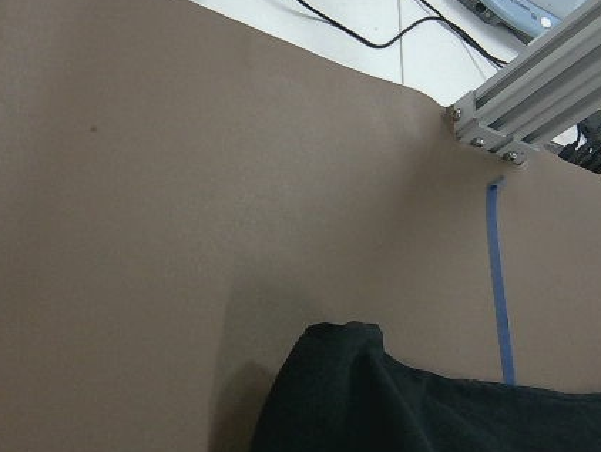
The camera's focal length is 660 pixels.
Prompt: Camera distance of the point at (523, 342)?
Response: roughly 43.9 cm

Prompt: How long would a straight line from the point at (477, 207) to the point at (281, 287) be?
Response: roughly 17.9 cm

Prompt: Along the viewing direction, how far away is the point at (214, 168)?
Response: roughly 37.2 cm

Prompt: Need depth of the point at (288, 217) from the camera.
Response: roughly 38.4 cm

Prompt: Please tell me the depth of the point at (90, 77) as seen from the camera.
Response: roughly 35.6 cm

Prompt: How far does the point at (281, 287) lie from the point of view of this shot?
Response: roughly 36.4 cm

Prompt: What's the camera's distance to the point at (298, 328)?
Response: roughly 36.0 cm

